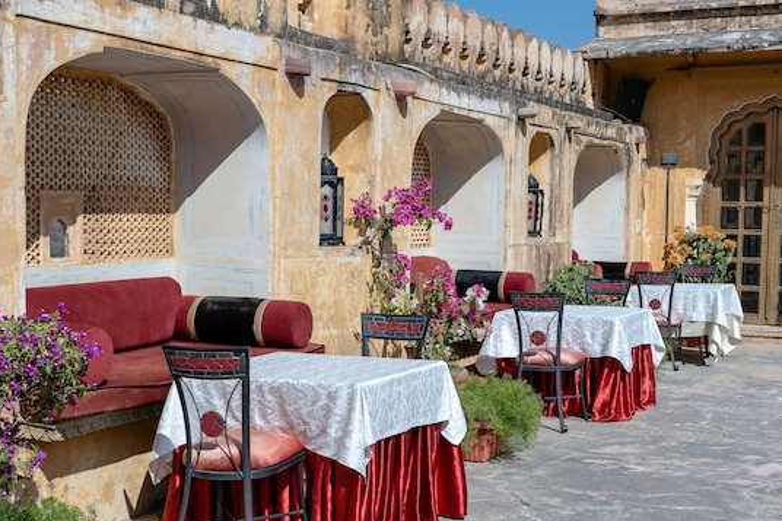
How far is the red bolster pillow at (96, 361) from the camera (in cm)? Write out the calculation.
Edges: (81, 323), (98, 386)
True span ≈ 34.2 cm
Apparent span = √((98 - 81)² + (386 - 323)²) = 65 px
Focal length ≈ 1180 px
Depth = focal length × true span / apparent span = 1180 × 34.2 / 65 = 620.9 cm
